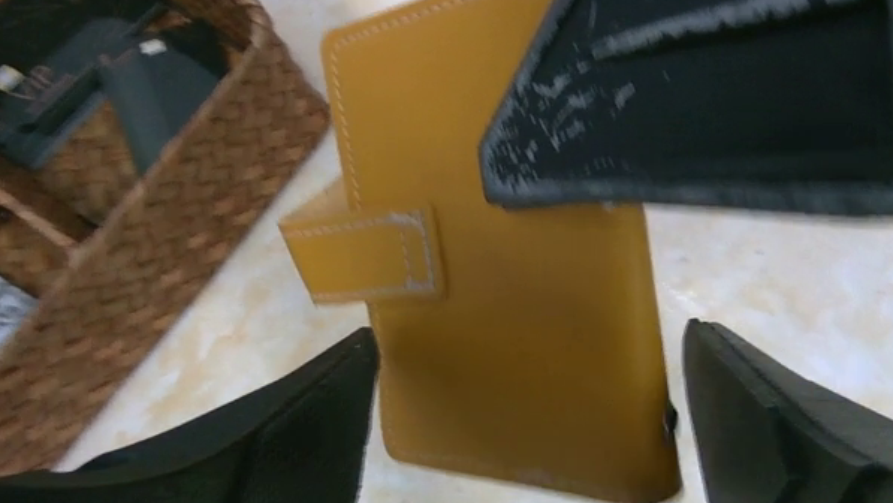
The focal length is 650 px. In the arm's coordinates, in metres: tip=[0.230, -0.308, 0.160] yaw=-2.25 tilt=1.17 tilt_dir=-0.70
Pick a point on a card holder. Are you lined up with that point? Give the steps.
Card holder: at (509, 294)
Going straight down, the gripper lands at: (540, 340)
Offset right in the picture ≈ -0.007 m
Offset up in the picture ≈ 0.006 m
Picture right, in the arm's axes = (cos(yaw), sin(yaw)) = (cos(-2.25), sin(-2.25)) = (-0.628, -0.778)
Picture up, in the arm's axes = (-sin(yaw), cos(yaw)) = (0.778, -0.628)
Move = offset right · picture right + offset up · picture up = -0.007 · (-0.628, -0.778) + 0.006 · (0.778, -0.628) = (0.009, 0.002) m
Target = tip + move = (0.230, -0.308) + (0.009, 0.002) = (0.239, -0.306) m
Length of the move = √(0.009² + 0.002²) = 0.009 m
Lined up (within 0.02 m)? 0.009 < 0.02, so yes
